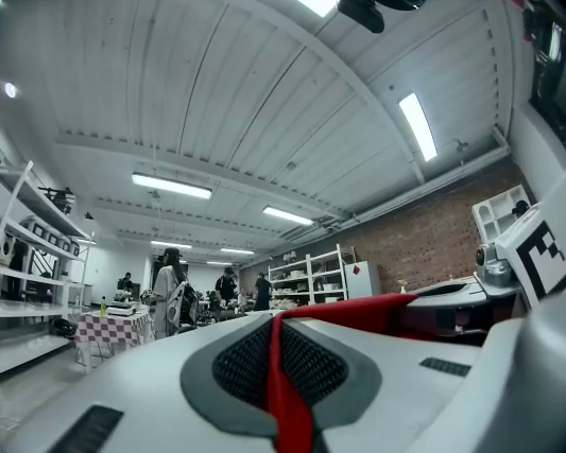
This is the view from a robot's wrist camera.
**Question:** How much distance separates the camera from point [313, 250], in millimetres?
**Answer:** Its depth is about 5167 millimetres.

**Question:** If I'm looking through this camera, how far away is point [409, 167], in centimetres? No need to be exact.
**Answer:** 267 centimetres, roughly.

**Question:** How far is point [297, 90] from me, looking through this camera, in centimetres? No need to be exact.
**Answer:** It's roughly 150 centimetres from the lens.

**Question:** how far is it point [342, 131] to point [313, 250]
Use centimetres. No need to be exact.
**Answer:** Close to 381 centimetres.

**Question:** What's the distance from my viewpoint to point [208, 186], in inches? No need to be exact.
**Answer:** Somewhere near 114 inches.

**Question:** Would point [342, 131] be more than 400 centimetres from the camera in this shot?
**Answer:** no

